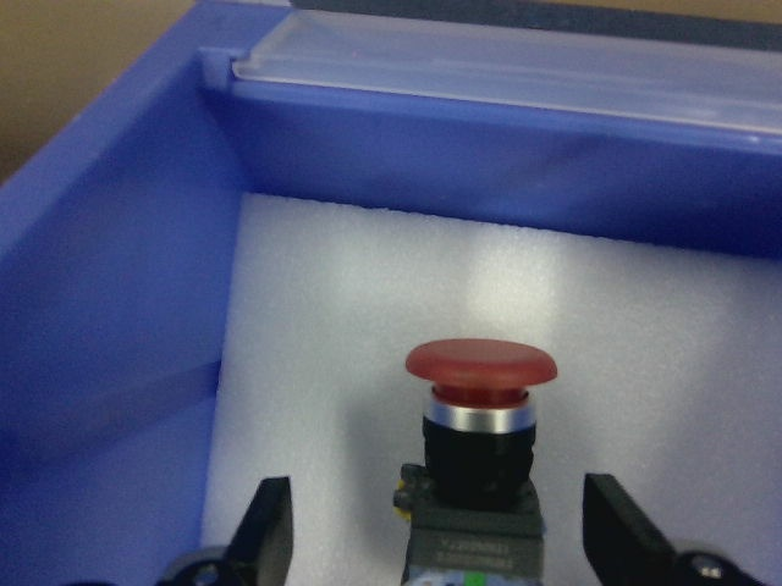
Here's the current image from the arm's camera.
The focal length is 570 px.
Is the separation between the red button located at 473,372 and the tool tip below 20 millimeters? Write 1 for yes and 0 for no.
0
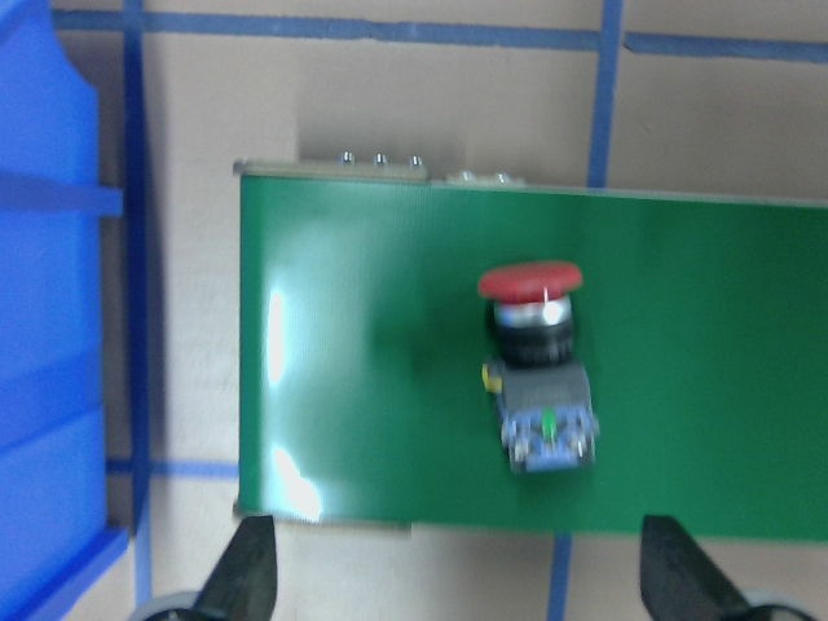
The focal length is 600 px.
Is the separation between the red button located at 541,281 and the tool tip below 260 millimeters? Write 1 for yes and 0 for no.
1
